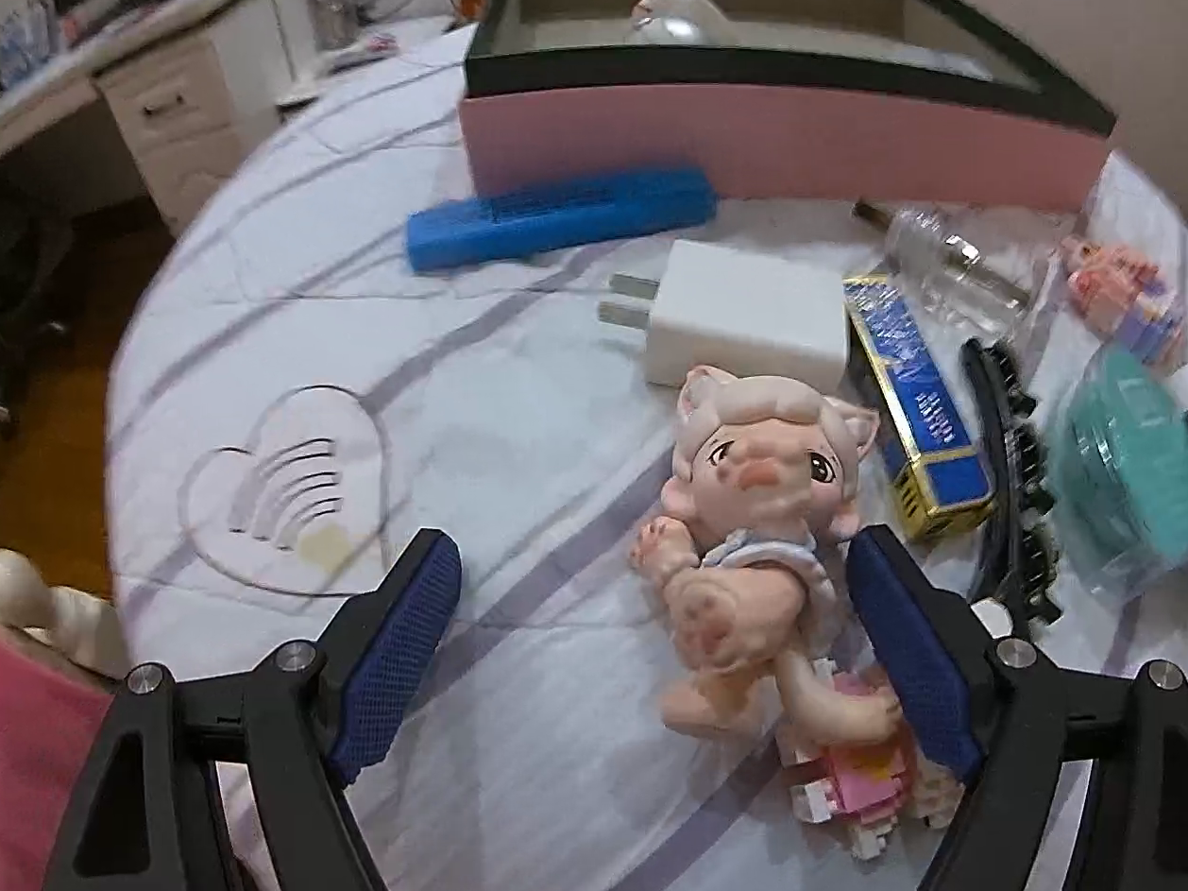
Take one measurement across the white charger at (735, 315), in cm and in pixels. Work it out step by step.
Physical span ≈ 5.6 cm
Endpoints: (599, 309), (846, 320)
Span in pixels = √((846 − 599)² + (320 − 309)²) = 247 px
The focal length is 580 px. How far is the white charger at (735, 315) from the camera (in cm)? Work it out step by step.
Distance from the camera = focal length × physical span ÷ span in pixels = 580 × 5.6 ÷ 247 = 13.1 cm
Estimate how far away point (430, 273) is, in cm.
14.7
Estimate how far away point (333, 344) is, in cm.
13.0
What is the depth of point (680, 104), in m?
0.151
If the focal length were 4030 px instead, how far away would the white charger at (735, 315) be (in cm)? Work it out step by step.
Distance from the camera = focal length × physical span ÷ span in pixels = 4030 × 5.6 ÷ 247 = 91.4 cm
